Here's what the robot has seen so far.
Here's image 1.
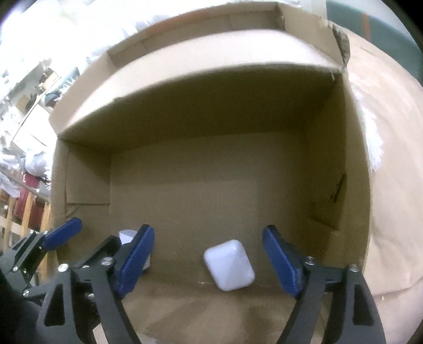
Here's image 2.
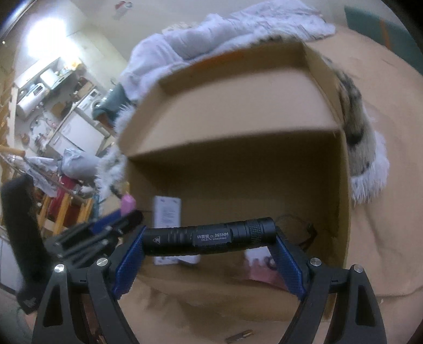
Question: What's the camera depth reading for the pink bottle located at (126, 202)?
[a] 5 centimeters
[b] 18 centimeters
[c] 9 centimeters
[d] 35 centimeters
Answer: [b] 18 centimeters

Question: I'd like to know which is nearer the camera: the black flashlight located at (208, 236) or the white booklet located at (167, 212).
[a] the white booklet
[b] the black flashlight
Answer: [b] the black flashlight

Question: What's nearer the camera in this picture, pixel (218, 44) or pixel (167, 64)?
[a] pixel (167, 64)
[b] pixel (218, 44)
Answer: [a] pixel (167, 64)

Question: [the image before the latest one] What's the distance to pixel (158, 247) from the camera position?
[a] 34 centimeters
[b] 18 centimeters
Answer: [b] 18 centimeters

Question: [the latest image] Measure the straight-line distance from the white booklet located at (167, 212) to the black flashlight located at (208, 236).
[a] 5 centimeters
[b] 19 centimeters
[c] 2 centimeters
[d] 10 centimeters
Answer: [b] 19 centimeters

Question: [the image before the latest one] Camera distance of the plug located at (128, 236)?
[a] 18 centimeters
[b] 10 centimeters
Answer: [a] 18 centimeters

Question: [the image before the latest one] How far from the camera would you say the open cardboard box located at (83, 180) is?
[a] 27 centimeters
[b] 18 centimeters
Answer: [b] 18 centimeters

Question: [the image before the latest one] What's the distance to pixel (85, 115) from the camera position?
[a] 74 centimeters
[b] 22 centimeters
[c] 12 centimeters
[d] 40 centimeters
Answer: [c] 12 centimeters

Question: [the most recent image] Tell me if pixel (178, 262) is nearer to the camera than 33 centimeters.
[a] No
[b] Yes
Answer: [b] Yes

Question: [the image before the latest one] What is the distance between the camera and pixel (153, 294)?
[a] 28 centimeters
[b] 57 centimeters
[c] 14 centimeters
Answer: [c] 14 centimeters

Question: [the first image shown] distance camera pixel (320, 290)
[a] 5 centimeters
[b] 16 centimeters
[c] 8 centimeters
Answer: [a] 5 centimeters

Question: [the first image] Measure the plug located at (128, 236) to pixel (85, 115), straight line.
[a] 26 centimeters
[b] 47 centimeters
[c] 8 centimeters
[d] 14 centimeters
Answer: [d] 14 centimeters

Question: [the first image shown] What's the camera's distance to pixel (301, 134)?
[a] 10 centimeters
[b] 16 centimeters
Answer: [b] 16 centimeters

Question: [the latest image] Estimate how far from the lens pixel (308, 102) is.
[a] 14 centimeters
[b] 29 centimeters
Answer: [a] 14 centimeters

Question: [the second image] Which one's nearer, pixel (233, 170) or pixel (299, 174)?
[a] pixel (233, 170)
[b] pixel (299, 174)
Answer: [b] pixel (299, 174)

